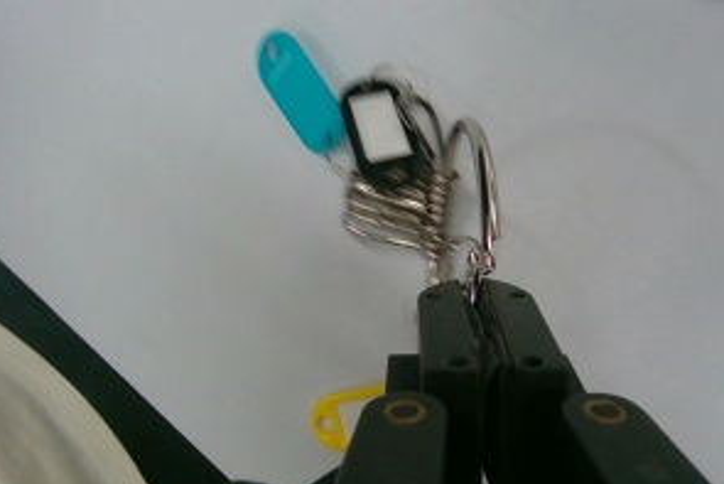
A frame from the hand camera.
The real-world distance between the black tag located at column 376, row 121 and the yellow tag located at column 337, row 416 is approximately 109 millimetres.
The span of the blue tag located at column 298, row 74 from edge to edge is 20 millimetres.
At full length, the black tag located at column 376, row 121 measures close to 36 millimetres.
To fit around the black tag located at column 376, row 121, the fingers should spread 22 millimetres.
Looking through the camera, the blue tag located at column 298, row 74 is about 191 millimetres away.
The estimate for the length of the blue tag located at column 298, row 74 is 48 millimetres.
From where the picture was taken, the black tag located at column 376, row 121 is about 178 millimetres away.
